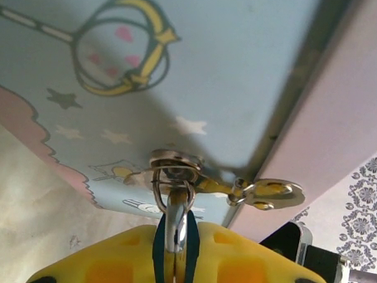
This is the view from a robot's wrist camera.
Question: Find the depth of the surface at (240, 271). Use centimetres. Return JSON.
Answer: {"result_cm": 7.4}

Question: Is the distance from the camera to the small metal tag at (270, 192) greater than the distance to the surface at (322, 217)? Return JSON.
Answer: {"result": false}

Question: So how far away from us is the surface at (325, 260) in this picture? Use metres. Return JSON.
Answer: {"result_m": 0.183}

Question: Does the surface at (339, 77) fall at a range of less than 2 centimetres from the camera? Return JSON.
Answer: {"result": false}

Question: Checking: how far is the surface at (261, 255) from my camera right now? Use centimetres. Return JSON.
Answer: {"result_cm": 7.4}

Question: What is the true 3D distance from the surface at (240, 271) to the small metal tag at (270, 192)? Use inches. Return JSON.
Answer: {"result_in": 0.8}

